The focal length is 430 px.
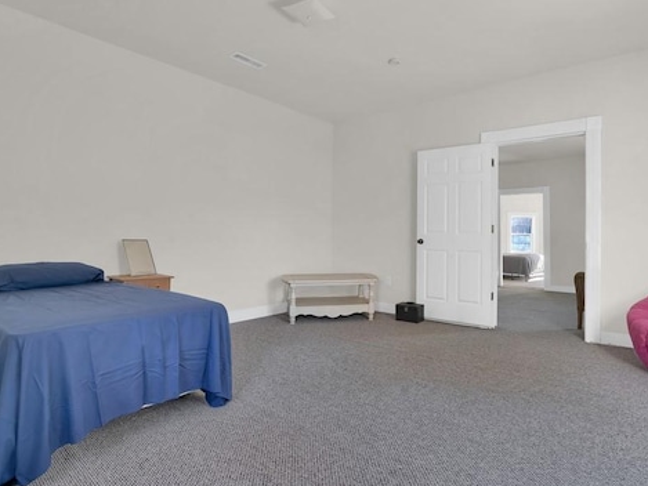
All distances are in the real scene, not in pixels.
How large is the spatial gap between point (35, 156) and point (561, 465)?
403 centimetres

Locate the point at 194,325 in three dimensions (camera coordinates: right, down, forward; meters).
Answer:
(-0.70, 0.45, 2.40)

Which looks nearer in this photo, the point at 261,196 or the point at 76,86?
the point at 76,86

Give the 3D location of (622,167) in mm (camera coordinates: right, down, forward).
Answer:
(2666, -673, 3564)

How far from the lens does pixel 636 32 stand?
10.6 feet

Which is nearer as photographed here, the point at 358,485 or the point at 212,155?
the point at 358,485

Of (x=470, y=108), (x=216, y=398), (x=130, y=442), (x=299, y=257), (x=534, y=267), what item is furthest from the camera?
(x=534, y=267)

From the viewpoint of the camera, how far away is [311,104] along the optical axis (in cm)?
531

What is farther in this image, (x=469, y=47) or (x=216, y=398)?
(x=469, y=47)

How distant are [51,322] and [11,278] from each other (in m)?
1.25

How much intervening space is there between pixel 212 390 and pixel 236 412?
0.19 metres

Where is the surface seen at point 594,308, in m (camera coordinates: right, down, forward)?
(2.49, 0.60, 3.66)

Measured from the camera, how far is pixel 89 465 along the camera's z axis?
73.6 inches

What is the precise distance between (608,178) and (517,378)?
2.14m

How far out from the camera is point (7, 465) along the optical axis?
1.66m

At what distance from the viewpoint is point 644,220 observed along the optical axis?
3447mm

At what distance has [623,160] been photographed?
3561 mm

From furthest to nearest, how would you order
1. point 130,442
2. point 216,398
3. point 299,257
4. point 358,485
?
1. point 299,257
2. point 216,398
3. point 130,442
4. point 358,485

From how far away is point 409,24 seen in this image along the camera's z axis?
10.8ft

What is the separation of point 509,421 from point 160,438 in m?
1.75

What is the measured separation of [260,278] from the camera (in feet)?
17.0

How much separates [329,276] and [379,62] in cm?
242

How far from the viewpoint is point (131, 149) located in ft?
13.4
